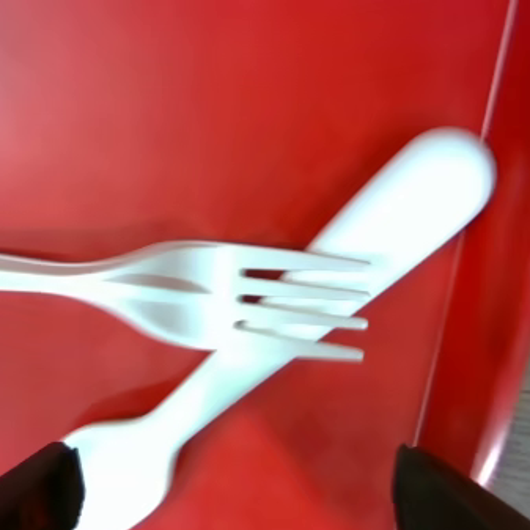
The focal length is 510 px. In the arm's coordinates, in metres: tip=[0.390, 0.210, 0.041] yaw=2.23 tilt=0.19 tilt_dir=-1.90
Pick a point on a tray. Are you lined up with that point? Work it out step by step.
Tray: pixel (58, 131)
Spot straight below the gripper: (253, 376)
Gap right in the picture ≈ -0.050 m
Gap up in the picture ≈ 0.061 m
Picture right, in the arm's axes = (cos(yaw), sin(yaw)) = (cos(2.23), sin(2.23)) = (-0.612, 0.790)
Picture up, in the arm's axes = (-sin(yaw), cos(yaw)) = (-0.790, -0.612)
Move = gap right · picture right + gap up · picture up = -0.050 · (-0.612, 0.790) + 0.061 · (-0.790, -0.612) = (-0.018, -0.077) m
Goal = tip + move = (0.390, 0.210) + (-0.018, -0.077) = (0.372, 0.133) m
Distance to move = √((-0.018)² + (-0.077)²) = 0.079 m
Lined up (within 0.02 m)? 0.079 ≥ 0.02, so no
